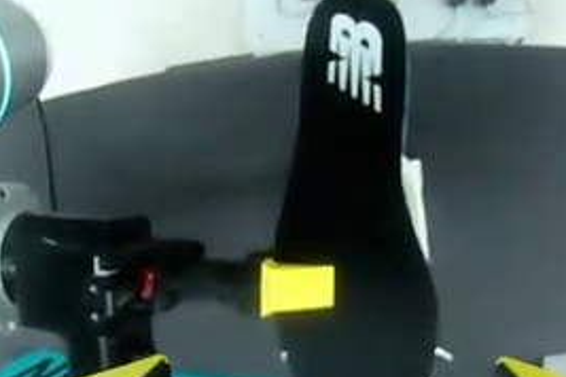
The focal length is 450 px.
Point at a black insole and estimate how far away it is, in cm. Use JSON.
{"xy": [361, 356], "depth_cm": 23.3}
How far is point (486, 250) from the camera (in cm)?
49.7
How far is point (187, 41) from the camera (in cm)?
129.1
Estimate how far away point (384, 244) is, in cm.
23.0
